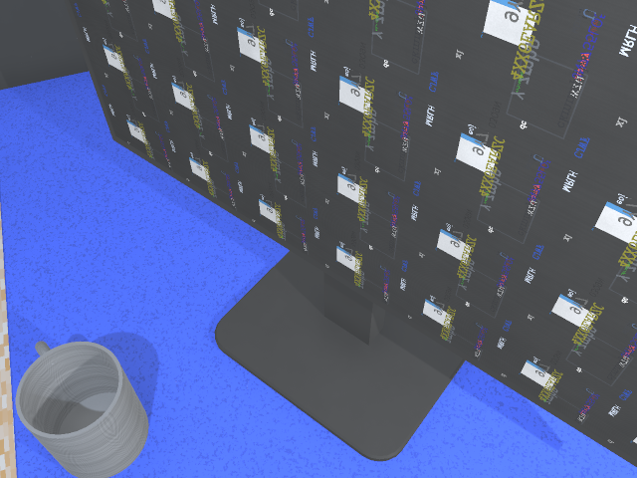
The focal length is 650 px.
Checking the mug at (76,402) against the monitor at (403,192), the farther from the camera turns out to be the mug.
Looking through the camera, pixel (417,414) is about 592 millimeters away.
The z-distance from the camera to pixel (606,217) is 339 millimeters.
